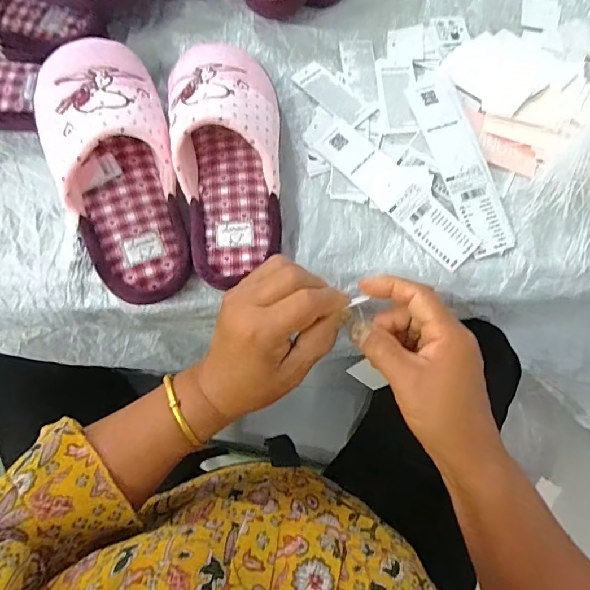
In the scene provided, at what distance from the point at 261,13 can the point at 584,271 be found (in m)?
0.432

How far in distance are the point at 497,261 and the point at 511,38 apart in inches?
10.58

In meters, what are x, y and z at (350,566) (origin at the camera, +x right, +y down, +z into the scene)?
(0.035, 0.165, 0.277)

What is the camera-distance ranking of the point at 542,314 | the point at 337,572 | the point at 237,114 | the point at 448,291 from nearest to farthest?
the point at 337,572, the point at 237,114, the point at 448,291, the point at 542,314

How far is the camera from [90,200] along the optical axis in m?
0.381

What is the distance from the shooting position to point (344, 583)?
264 millimetres

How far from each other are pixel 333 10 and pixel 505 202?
29.9 cm

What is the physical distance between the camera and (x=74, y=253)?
1.331 ft

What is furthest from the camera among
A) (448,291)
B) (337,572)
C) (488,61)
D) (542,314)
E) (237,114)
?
(542,314)

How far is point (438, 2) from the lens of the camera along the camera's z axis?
474 mm

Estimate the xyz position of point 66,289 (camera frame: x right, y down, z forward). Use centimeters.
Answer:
(-21.1, -0.7, 40.1)

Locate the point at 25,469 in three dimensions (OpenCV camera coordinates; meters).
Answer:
(-0.183, 0.117, 0.307)

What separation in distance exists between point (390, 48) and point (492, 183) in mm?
196

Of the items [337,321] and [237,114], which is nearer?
[337,321]

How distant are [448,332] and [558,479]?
77.8 cm

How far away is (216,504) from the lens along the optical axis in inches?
13.38

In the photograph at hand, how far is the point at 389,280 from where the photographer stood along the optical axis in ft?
1.033

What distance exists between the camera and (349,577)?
10.59 inches

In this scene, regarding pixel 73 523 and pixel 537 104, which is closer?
pixel 73 523

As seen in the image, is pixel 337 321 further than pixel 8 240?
No

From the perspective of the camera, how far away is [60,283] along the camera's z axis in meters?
0.399

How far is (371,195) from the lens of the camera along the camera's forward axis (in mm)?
418

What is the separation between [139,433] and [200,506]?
0.250 feet
